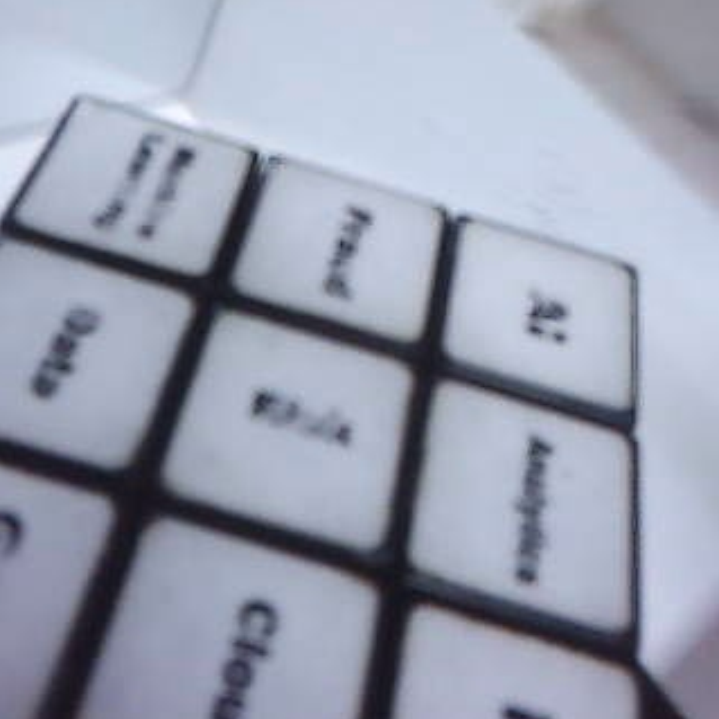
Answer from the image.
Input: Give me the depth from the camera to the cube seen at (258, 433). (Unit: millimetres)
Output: Approximately 77 millimetres.
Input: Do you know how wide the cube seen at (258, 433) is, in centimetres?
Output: Just about 1.7 centimetres.
